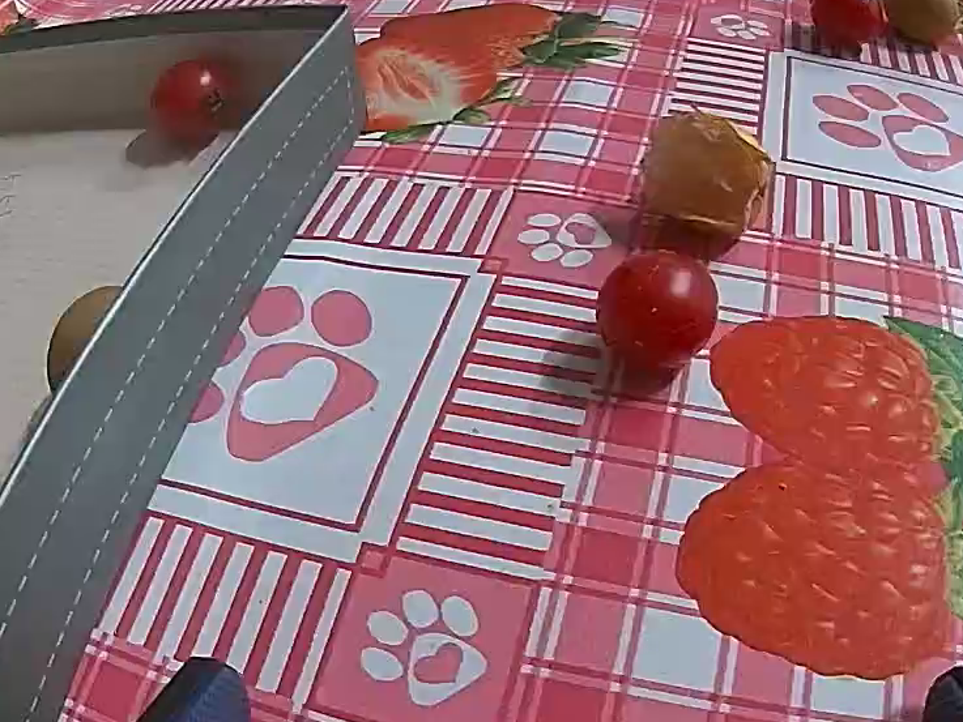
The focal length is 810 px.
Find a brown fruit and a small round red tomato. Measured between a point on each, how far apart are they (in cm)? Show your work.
Brown fruit: at (919, 7), depth ≈ 22.7 cm
Small round red tomato: at (657, 307), depth ≈ 13.8 cm
Gap in the image plane ≈ 15.8 cm
Depth gap = 22.7 - 13.8 = 8.9 cm
Distance = √(gap in the image plane² + depth gap²) = √(15.8² + 8.9²) = 18.1 cm
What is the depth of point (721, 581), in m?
0.125
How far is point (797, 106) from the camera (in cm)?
20.8
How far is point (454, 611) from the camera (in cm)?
12.2
